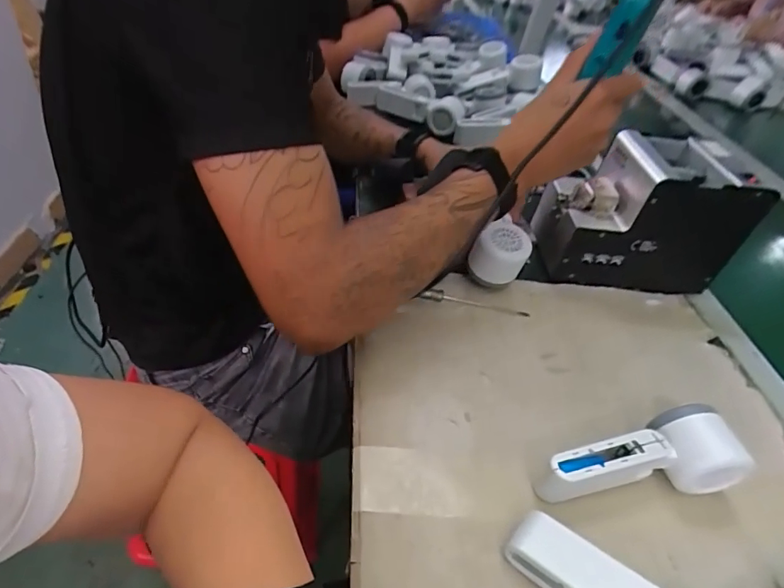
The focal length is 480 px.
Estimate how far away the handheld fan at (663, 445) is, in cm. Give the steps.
Opposite edges: (537, 480), (754, 468)
True span ≈ 16.6 cm
Span in the image = √((754 - 537)² + (480 - 468)²) = 217 px
Depth = focal length · true span / span in the image = 480 · 16.6 / 217 = 36.7 cm
